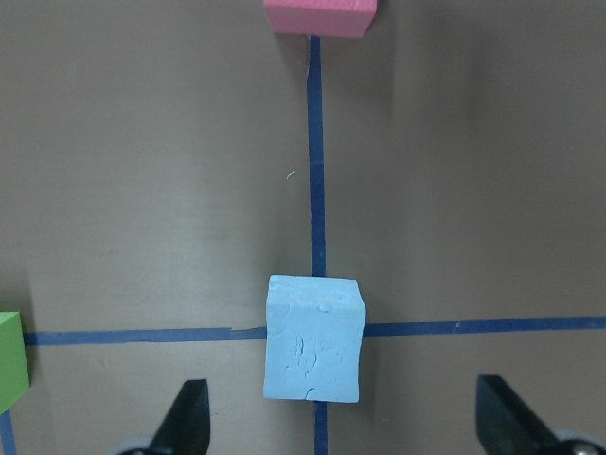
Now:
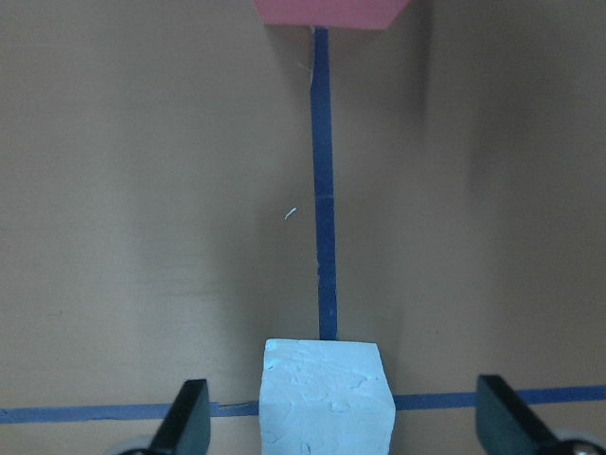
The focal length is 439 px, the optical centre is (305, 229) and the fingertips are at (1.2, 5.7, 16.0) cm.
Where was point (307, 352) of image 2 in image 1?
[302, 282]
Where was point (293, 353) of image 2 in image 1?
[291, 282]
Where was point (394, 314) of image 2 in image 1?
[369, 257]
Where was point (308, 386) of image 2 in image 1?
[302, 297]
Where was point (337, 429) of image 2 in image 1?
[323, 326]
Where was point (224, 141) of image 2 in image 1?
[242, 119]
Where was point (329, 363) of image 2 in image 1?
[318, 288]
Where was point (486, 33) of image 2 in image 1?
[435, 42]
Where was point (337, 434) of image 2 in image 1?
[323, 330]
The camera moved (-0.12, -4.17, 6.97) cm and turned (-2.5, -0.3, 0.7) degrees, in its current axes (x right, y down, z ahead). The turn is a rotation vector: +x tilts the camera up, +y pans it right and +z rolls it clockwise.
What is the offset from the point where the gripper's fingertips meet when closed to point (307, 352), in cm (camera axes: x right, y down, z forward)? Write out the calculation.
Same point in image 1: (302, 282)
Lens distortion: small
Corrected for the turn = (302, 282) rotated by (2.5, 0.3, -0.7) degrees = (305, 263)
Parallax in y = 263 - 352 = -89 px
Pixels from centre = 263 - 229 = 34 px
Depth = (focal length * move down - pixels from centre * move ahead) / parallax = (439 * (-4.17) - 34 * 6.97) / (-89) = (-1830.63 - 236.98) / (-89) = -2067.61 / (-89) = 23.2 cm
Right of the camera = (x - centre x) * depth / focal length = (307 - 305) * 23.2 / 439 = 0.1 cm
Down from the camera = (y - centre y) * depth / focal length = (352 - 229) * 23.2 / 439 = 6.5 cm
Offset = (right, down, depth) - fingertips = (0.1, 6.5, 23.2) - (1.2, 5.7, 16.0) = (-1.1, 0.8, 7.2) cm
Is that point where the fingertips would close? no
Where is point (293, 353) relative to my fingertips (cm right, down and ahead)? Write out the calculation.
Same point in image 1: (291, 282)
Lens distortion: small
Corrected for the turn = (291, 282) rotated by (2.5, 0.3, -0.7) degrees = (294, 263)
Parallax in y = 263 - 353 = -90 px
Pixels from centre = 263 - 229 = 34 px
Depth = (focal length * move down - pixels from centre * move ahead) / parallax = (439 * (-4.17) - 34 * 6.97) / (-90) = (-1830.63 - 236.98) / (-90) = -2067.61 / (-90) = 23.0 cm
Right of the camera = (x - centre x) * depth / focal length = (293 - 305) * 23.0 / 439 = -0.6 cm
Down from the camera = (y - centre y) * depth / focal length = (353 - 229) * 23.0 / 439 = 6.5 cm
Offset = (right, down, depth) - fingertips = (-0.6, 6.5, 23.0) - (1.2, 5.7, 16.0) = (-1.8, 0.8, 7.0) cm
Is that point where the fingertips would close? no
